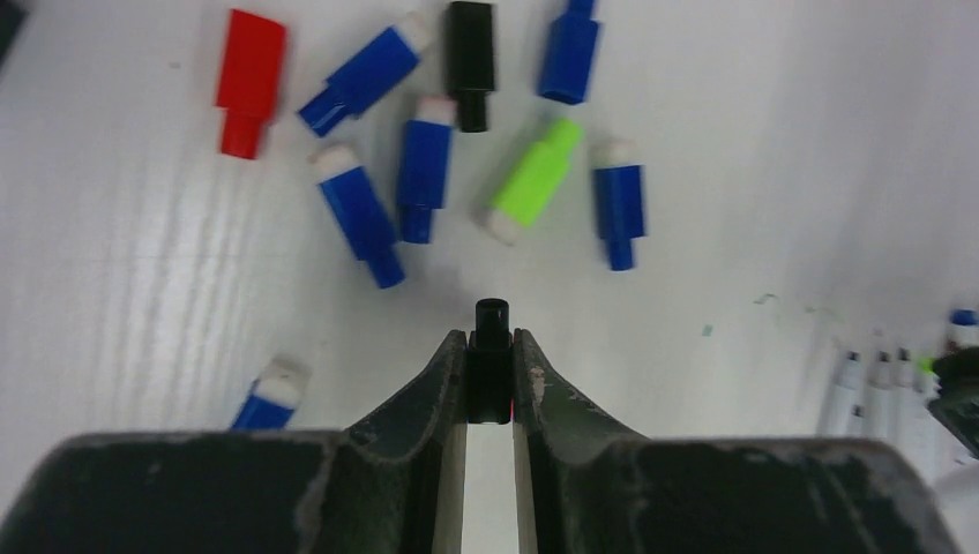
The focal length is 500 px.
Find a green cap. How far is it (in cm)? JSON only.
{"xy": [528, 189], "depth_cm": 14.6}
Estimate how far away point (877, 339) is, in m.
0.23
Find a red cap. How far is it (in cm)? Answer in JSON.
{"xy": [256, 35], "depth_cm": 11.8}
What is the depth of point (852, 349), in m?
0.22
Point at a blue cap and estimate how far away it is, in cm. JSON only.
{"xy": [573, 40], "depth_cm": 14.5}
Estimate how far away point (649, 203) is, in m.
0.17
